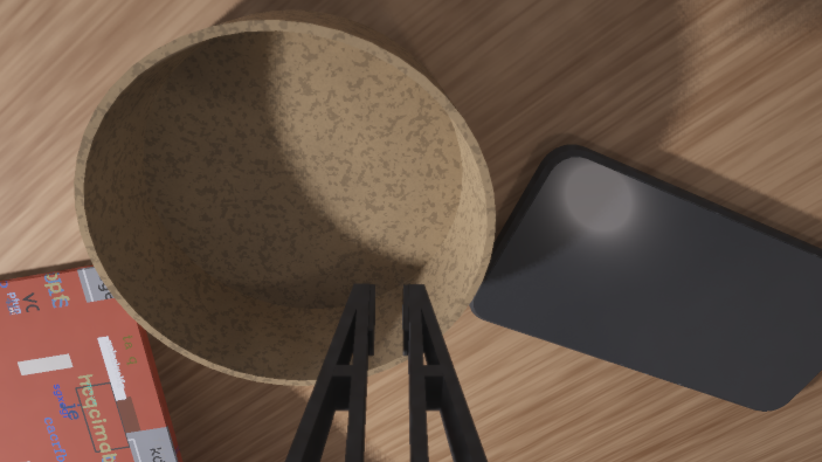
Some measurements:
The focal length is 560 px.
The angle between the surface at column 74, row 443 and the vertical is 72 degrees.
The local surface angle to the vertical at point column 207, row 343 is 5 degrees.
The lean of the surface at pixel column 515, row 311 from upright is 90 degrees.
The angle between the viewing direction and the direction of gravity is 30 degrees.
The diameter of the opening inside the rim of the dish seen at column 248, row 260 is 0.114 m.
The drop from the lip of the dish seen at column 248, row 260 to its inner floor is 0.036 m.
